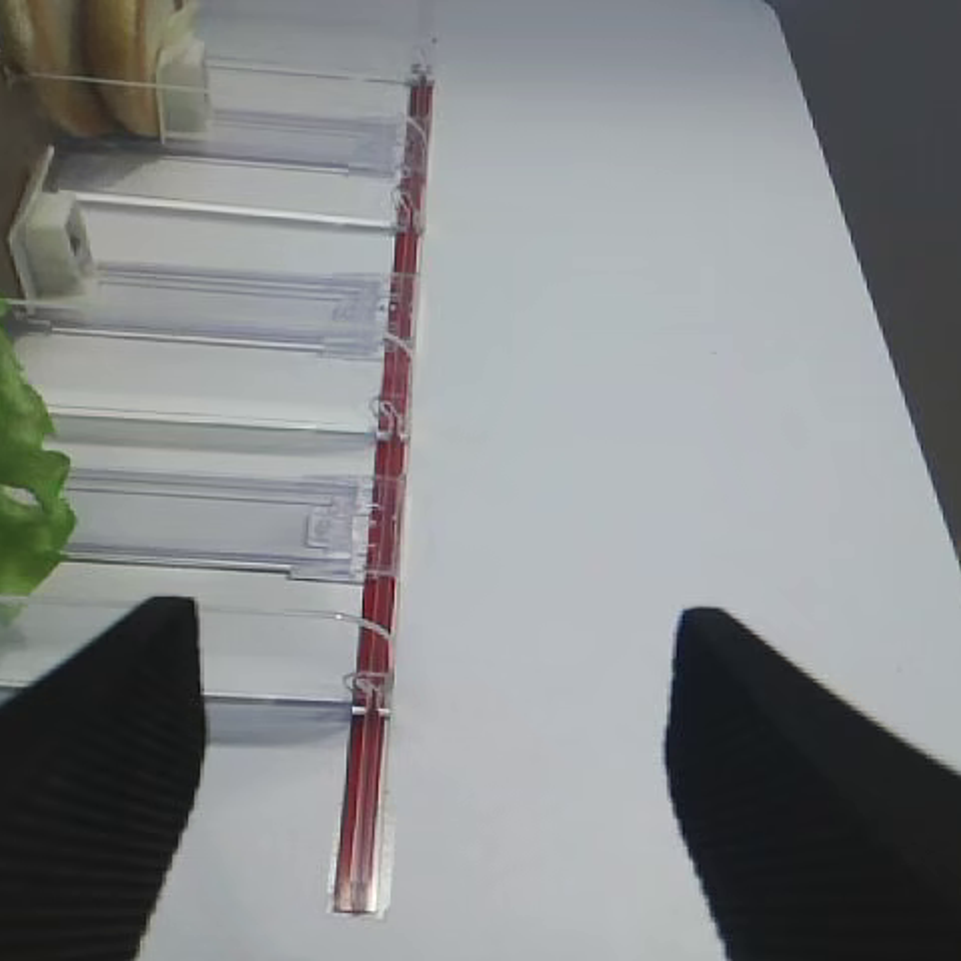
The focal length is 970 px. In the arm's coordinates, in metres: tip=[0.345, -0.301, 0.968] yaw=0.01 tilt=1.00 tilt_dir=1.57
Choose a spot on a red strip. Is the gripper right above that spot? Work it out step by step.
Red strip: pixel (361, 809)
Going straight down, the gripper lands at: (436, 924)
Gap right in the picture ≈ -0.022 m
Gap up in the picture ≈ 0.030 m
Picture right, in the arm's axes = (cos(yaw), sin(yaw)) = (cos(0.01), sin(0.01)) = (1.000, 0.010)
Picture up, in the arm's axes = (-sin(yaw), cos(yaw)) = (-0.010, 1.000)
Move = gap right · picture right + gap up · picture up = -0.022 · (1.000, 0.010) + 0.030 · (-0.010, 1.000) = (-0.022, 0.030) m
Target = tip + move = (0.345, -0.301) + (-0.022, 0.030) = (0.323, -0.271) m
Length of the move = √((-0.022)² + 0.030²) = 0.037 m
Lined up (within 0.02 m)? 0.037 ≥ 0.02, so no
